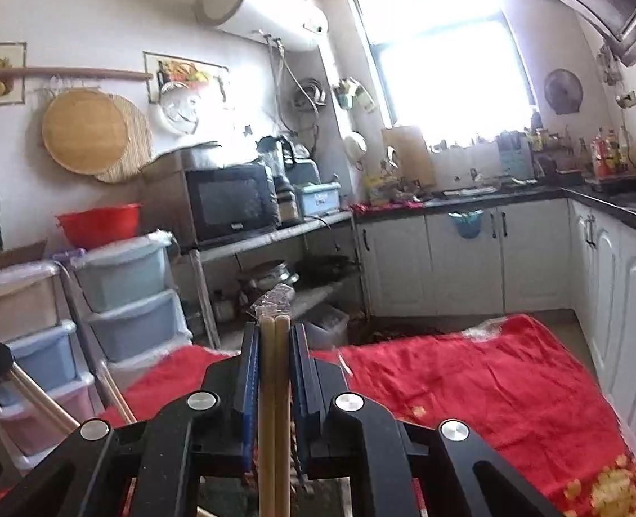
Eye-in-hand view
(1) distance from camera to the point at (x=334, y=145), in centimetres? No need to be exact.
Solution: 226
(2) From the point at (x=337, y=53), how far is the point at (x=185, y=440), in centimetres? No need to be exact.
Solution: 284
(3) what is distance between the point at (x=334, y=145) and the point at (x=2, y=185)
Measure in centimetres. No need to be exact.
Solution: 196
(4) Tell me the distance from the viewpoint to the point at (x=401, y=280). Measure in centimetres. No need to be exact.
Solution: 199
